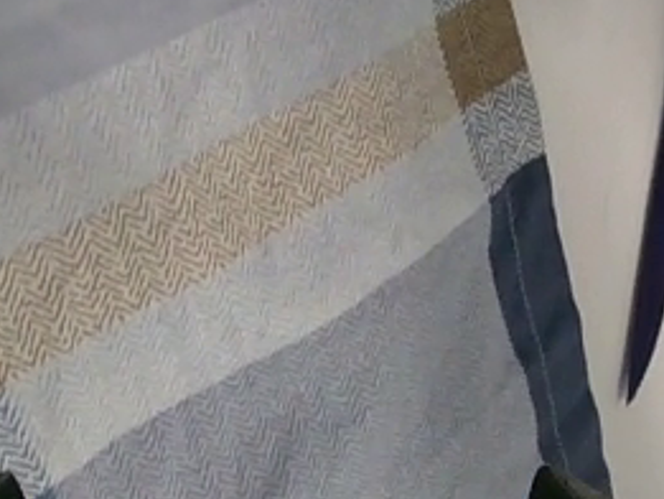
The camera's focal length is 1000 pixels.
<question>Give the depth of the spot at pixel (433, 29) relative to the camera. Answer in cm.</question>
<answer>about 28.4 cm</answer>
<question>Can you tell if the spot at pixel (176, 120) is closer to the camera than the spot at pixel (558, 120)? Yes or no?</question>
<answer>yes</answer>
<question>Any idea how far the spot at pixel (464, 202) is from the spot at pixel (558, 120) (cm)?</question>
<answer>about 5.3 cm</answer>
